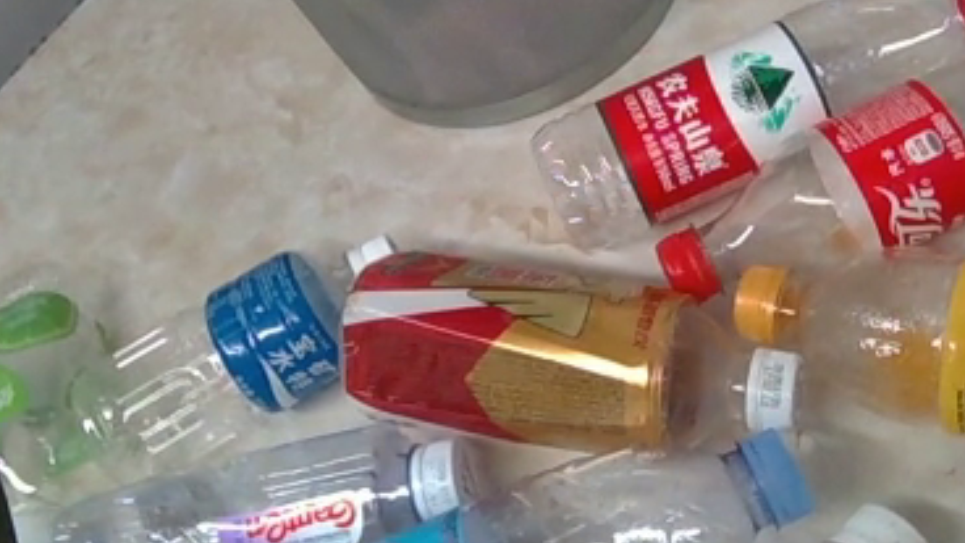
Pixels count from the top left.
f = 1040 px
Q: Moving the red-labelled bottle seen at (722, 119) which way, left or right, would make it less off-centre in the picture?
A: left
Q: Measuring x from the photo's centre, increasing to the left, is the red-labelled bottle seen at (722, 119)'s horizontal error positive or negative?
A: negative
